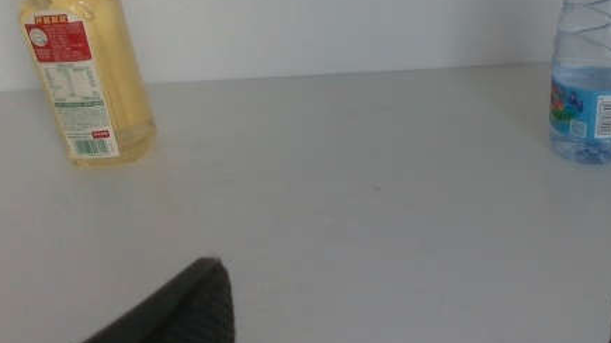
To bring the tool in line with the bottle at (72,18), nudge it left.
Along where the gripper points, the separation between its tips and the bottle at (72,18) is 0.343 meters.
